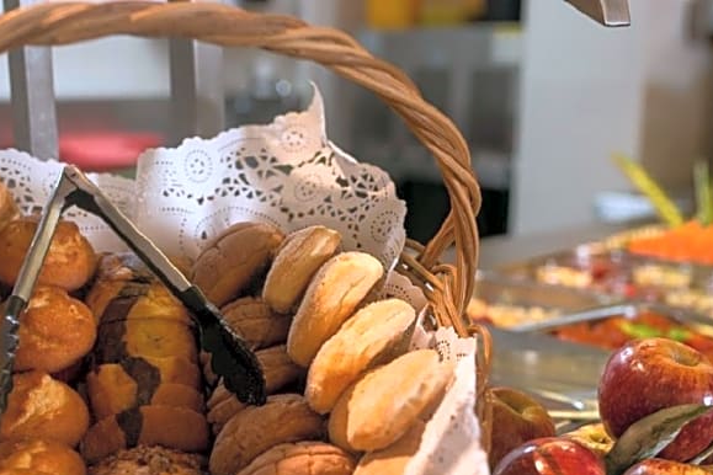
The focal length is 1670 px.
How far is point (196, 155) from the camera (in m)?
1.147
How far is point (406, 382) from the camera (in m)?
0.932
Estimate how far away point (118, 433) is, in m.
1.016
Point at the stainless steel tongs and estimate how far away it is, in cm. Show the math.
Position in the image: (157, 261)
Edges: (26, 261), (260, 367)
Apparent span = √((260 − 26)² + (367 − 261)²) = 257 px
Actual span ≈ 15.3 cm
Distance = focal length × actual span / apparent span = 1670 × 15.3 / 257 = 99.4 cm
